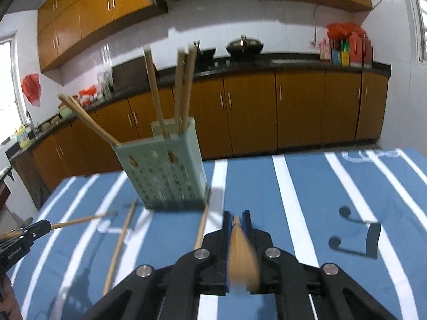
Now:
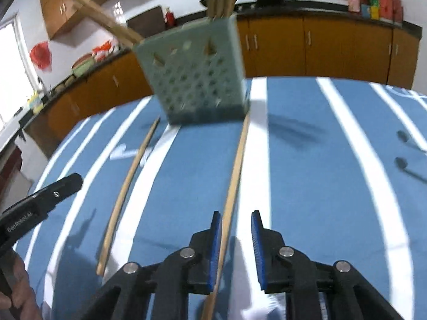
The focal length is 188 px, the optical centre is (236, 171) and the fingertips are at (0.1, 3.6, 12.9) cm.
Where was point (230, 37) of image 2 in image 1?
[188, 149]
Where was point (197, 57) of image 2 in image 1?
[163, 163]
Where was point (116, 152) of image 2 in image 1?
[103, 226]
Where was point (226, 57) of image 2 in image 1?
[185, 165]
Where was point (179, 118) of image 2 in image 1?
[152, 205]
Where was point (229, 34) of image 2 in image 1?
[187, 146]
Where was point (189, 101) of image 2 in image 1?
[160, 193]
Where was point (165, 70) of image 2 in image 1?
[139, 170]
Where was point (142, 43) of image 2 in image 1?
[119, 146]
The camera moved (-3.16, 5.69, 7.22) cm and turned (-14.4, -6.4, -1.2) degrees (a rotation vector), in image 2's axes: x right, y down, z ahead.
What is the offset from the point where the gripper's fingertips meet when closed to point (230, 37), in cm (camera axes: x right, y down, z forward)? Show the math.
Same point in image 1: (188, 149)
Lens distortion: too large to triangulate
Estimated depth ≈ 17.1 cm
Right of the camera ≈ -0.7 cm
Down from the camera ≈ -14.9 cm
Offset = (right, down, depth) − fingertips = (-0.7, -14.9, 17.1) − (0.1, 3.6, 12.9) = (-0.8, -18.5, 4.2) cm
Between the fingers? no
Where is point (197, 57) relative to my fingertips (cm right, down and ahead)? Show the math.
Same point in image 1: (163, 163)
Lens distortion: too large to triangulate
Estimated depth ≈ 19.3 cm
Right of the camera ≈ -4.7 cm
Down from the camera ≈ -13.7 cm
Offset = (right, down, depth) − fingertips = (-4.7, -13.7, 19.3) − (0.1, 3.6, 12.9) = (-4.8, -17.3, 6.4) cm
Between the fingers? no
